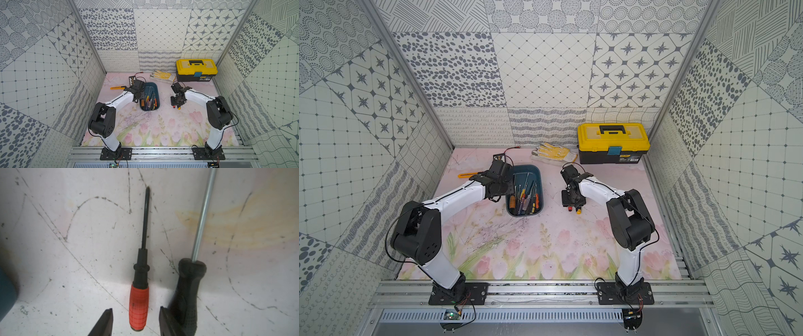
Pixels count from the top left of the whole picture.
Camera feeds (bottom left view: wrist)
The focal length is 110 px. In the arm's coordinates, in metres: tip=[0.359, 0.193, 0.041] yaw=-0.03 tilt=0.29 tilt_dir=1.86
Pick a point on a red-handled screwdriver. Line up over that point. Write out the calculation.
Red-handled screwdriver: at (139, 305)
Where the gripper would land: (136, 308)
Offset right in the picture ≈ 0.003 m
Offset up in the picture ≈ 0.002 m
Picture right, in the arm's axes = (cos(yaw), sin(yaw)) = (cos(-0.03), sin(-0.03)) = (1.000, -0.030)
Picture up, in the arm's axes = (-sin(yaw), cos(yaw)) = (0.030, 1.000)
Move = offset right × picture right + offset up × picture up = 0.003 × (1.000, -0.030) + 0.002 × (0.030, 1.000) = (0.003, 0.002) m
Target = tip + move = (0.359, 0.193) + (0.003, 0.002) = (0.362, 0.195) m
Distance to move = √(0.003² + 0.002²) = 0.004 m
Lined up already (within 0.02 m)? 0.004 < 0.02, so yes
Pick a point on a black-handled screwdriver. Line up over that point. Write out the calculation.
Black-handled screwdriver: at (187, 292)
Where the gripper would land: (136, 308)
Offset right in the picture ≈ 0.042 m
Offset up in the picture ≈ 0.019 m
Picture right, in the arm's axes = (cos(yaw), sin(yaw)) = (cos(-0.03), sin(-0.03)) = (1.000, -0.030)
Picture up, in the arm's axes = (-sin(yaw), cos(yaw)) = (0.030, 1.000)
Move = offset right × picture right + offset up × picture up = 0.042 × (1.000, -0.030) + 0.019 × (0.030, 1.000) = (0.043, 0.018) m
Target = tip + move = (0.359, 0.193) + (0.043, 0.018) = (0.402, 0.211) m
Distance to move = √(0.043² + 0.018²) = 0.047 m
Lined up already (within 0.02 m)? 0.047 ≥ 0.02, so no
